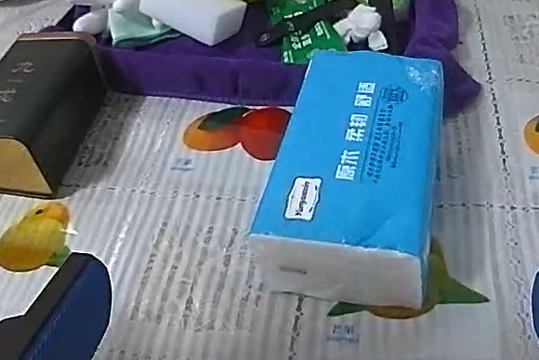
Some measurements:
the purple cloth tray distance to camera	429 mm
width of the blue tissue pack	89 mm
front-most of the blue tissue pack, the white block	The blue tissue pack
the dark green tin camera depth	346 mm
